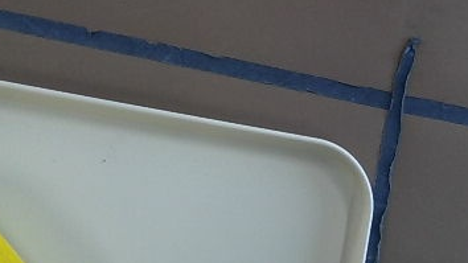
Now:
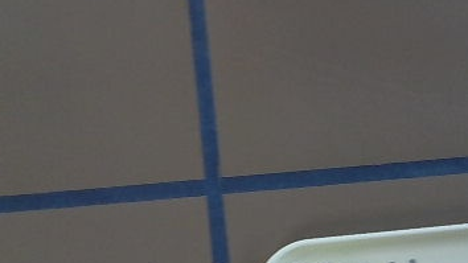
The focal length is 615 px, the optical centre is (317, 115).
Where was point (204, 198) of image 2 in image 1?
out of view
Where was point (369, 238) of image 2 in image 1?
out of view
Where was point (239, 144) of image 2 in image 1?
out of view
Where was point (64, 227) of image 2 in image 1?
out of view
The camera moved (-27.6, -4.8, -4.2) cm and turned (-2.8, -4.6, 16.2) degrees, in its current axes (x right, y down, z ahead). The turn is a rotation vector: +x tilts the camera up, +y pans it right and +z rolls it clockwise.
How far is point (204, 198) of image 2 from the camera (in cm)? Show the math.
Same point in image 1: out of view, so can't triangulate
Depth by eye ≈ 36.7 cm
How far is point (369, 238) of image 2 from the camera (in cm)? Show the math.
Same point in image 1: out of view, so can't triangulate
Depth by eye ≈ 36.0 cm
